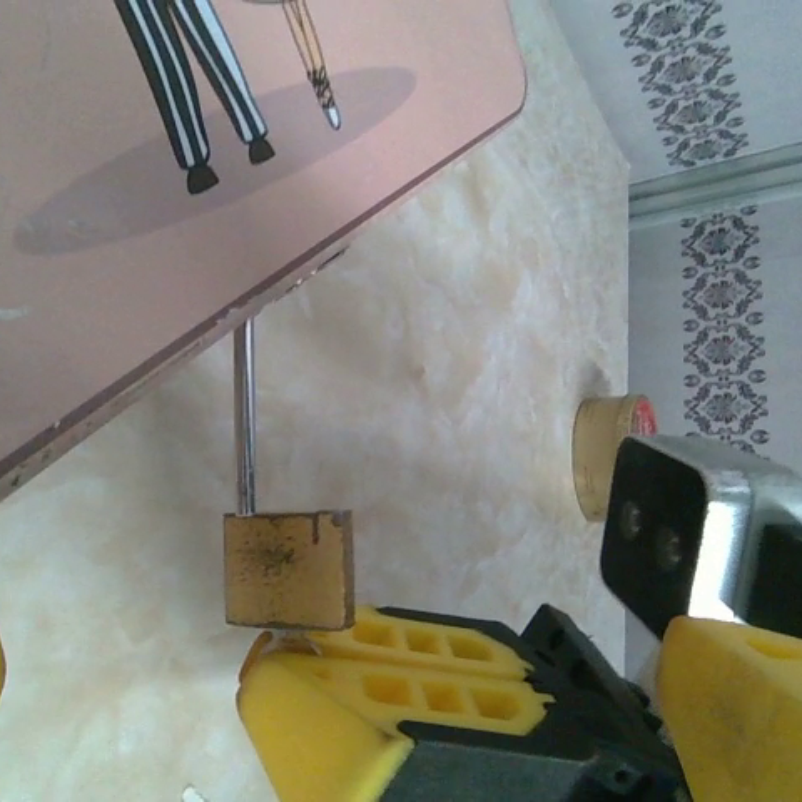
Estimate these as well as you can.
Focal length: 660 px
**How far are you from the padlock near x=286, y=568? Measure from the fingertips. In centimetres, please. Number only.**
4.9

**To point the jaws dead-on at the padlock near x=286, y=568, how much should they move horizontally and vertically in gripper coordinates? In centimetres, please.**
left by 1.2, then down by 2.2

